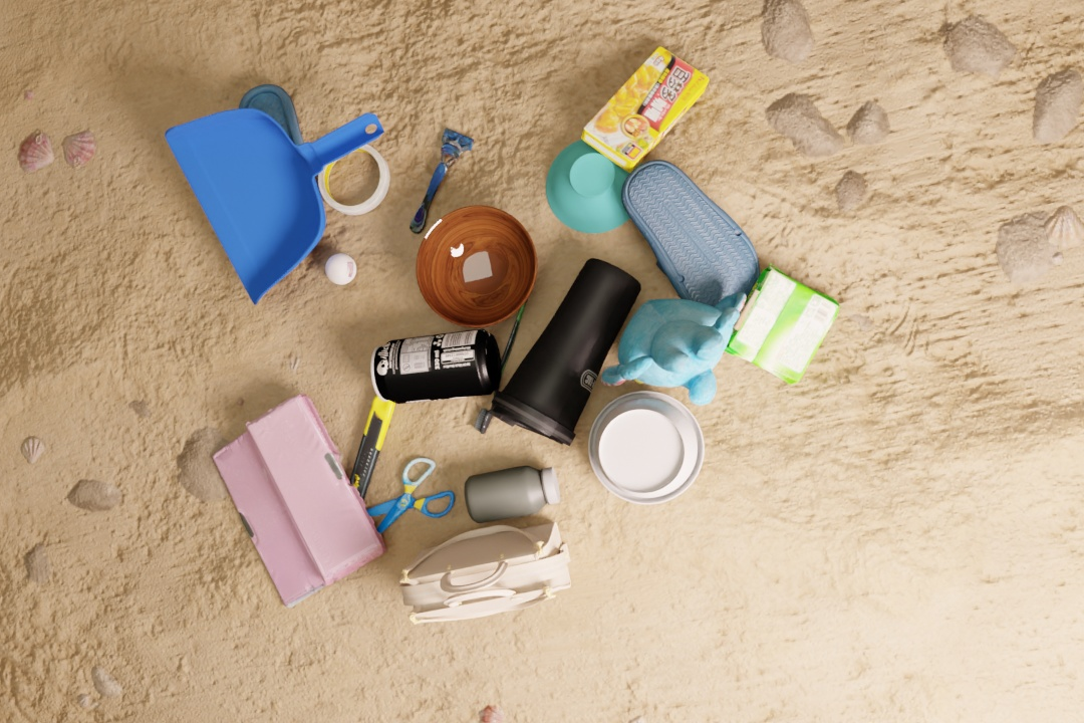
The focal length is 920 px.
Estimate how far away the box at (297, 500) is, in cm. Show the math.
Opposite edges: (258, 418), (339, 580)
True size ≈ 23.0 cm
Size in pixels = √((339 - 258)² + (580 - 418)²) = 181 px
Depth = focal length × true size / size in pixels = 920 × 23.0 / 181 = 116.9 cm
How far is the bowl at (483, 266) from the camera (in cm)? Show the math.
Opposite edges: (416, 266), (537, 266)
True size ≈ 15.0 cm
Size in pixels = 537 - 416 = 121 px
Depth = focal length × true size / size in pixels = 920 × 15.0 / 121 = 114.0 cm
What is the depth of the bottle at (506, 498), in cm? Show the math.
Opposite edges: (465, 501), (558, 485)
True size ≈ 11.4 cm
Size in pixels = √((558 - 465)² + (501 - 485)²) = 94 px
Depth = focal length × true size / size in pixels = 920 × 11.4 / 94 = 111.6 cm
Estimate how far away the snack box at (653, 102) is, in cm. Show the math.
Opposite edges: (686, 62), (602, 155)
True size ≈ 14.9 cm
Size in pixels = √((686 - 602)² + (155 - 62)²) = 125 px
Depth = focal length × true size / size in pixels = 920 × 14.9 / 125 = 109.7 cm
